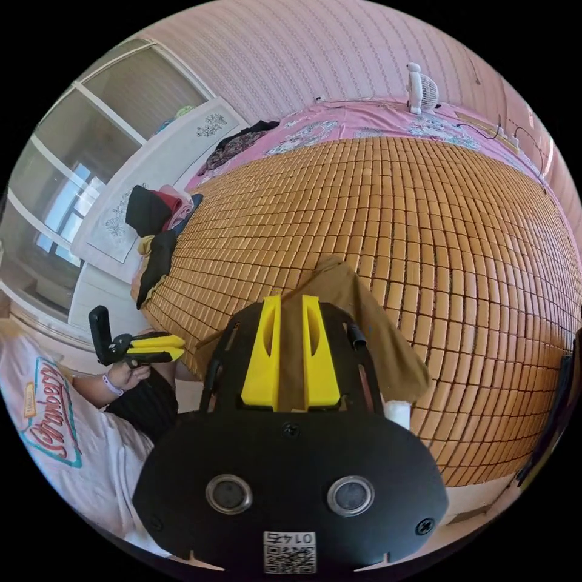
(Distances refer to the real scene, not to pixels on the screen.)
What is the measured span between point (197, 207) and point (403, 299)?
923 mm

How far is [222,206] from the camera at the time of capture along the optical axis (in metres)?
0.583

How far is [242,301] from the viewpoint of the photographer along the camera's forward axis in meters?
0.355

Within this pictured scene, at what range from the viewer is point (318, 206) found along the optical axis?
37.3cm

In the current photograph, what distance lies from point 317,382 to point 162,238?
83.9 cm

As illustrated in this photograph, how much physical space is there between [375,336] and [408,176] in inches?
15.80

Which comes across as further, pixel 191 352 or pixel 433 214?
pixel 191 352

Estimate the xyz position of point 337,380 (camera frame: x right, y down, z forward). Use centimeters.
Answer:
(1.9, 3.4, 6.4)

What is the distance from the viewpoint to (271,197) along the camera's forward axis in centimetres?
46.8

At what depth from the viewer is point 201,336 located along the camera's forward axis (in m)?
0.368

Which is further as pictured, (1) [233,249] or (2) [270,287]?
(1) [233,249]

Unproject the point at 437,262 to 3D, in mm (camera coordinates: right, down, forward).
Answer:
(240, -58, 218)

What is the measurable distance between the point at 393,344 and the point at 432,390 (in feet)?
0.302

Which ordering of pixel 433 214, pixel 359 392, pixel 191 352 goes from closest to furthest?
pixel 359 392 < pixel 433 214 < pixel 191 352

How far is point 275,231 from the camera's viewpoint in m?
0.400

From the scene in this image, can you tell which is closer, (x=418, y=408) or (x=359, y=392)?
(x=359, y=392)

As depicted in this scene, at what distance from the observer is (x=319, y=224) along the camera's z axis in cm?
35.4

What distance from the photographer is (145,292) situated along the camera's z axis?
0.585 m

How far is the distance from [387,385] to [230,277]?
0.386m

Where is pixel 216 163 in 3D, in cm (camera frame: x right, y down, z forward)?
(-55.5, -97.7, 95.7)

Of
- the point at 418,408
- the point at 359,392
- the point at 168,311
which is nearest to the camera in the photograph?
the point at 359,392

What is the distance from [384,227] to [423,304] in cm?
16.2

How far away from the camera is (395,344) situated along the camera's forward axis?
0.203m
